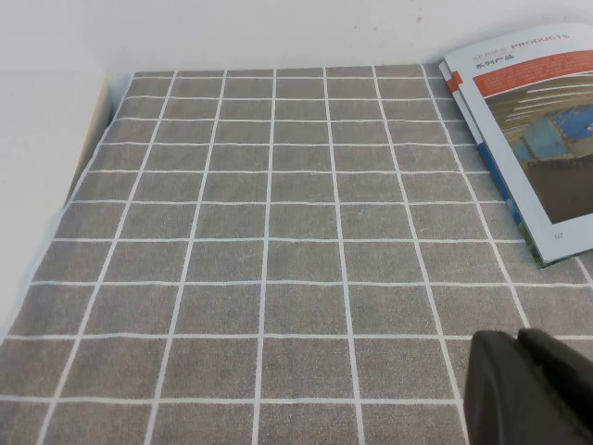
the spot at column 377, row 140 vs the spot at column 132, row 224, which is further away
spot at column 377, row 140

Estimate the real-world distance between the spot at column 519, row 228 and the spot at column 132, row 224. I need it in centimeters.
26.2

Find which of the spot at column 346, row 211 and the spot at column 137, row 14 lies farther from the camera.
spot at column 137, row 14

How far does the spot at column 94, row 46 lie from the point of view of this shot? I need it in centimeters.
54.3

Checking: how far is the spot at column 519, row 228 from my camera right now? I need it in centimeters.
38.1

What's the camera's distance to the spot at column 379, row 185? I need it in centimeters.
41.7

